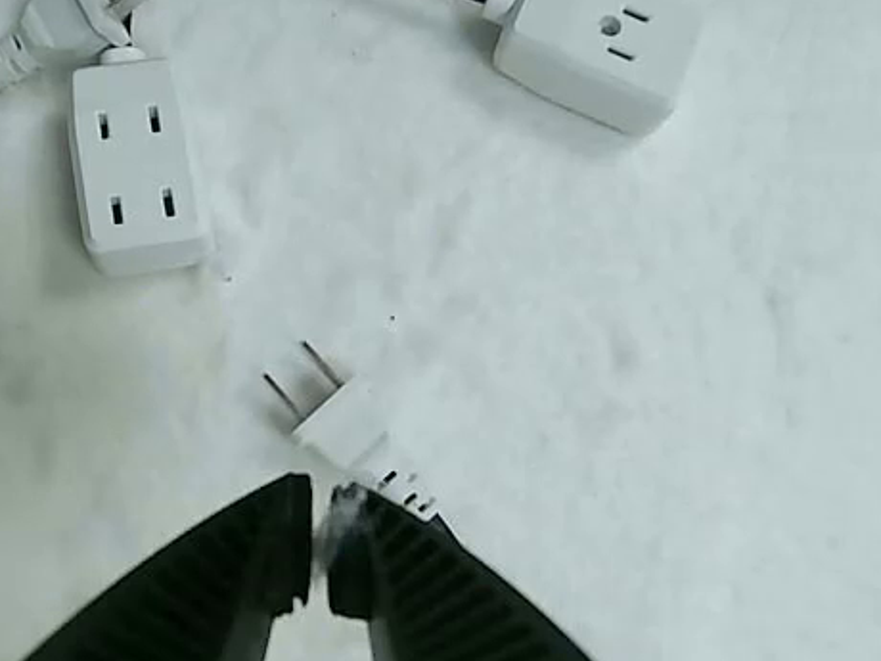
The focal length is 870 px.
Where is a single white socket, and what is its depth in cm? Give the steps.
Pixel: (602, 43)
Endpoints: (508, 7), (680, 83)
Size in pixels = √((680 - 508)² + (83 - 7)²) = 188 px
Actual size ≈ 4.7 cm
Distance = focal length · actual size / size in pixels = 870 · 4.7 / 188 = 21.8 cm
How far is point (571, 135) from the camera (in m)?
0.236
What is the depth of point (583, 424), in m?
0.224
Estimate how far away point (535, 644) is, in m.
0.098
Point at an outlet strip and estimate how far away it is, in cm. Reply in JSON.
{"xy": [133, 167], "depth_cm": 20.5}
